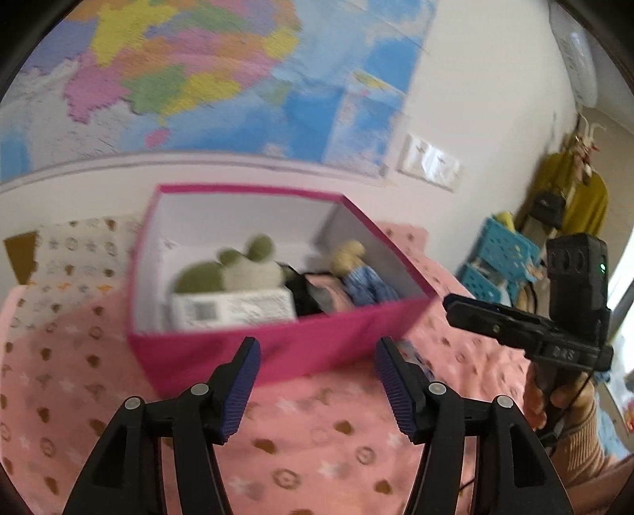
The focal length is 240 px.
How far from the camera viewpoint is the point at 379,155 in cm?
41.1

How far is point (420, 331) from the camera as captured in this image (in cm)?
34.0

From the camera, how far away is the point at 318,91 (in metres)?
0.291

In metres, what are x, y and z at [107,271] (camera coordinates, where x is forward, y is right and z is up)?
(0.254, -0.300, 0.009)

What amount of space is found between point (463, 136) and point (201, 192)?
0.589 metres

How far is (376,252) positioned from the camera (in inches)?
12.76

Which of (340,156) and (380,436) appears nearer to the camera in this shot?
(380,436)

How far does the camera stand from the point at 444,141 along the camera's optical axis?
1.457 feet

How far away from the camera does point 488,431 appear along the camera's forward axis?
0.053 meters

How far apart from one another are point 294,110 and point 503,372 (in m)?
0.535

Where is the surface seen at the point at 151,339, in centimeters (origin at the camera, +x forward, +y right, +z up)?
(11.4, -9.6, -3.6)

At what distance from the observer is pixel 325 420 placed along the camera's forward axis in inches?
8.00

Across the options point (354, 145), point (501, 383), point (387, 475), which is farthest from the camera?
point (354, 145)

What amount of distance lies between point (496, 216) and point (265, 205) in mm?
876

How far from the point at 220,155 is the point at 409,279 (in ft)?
1.006

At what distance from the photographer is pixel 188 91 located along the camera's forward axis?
21.6 centimetres

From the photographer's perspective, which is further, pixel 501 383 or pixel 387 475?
pixel 501 383
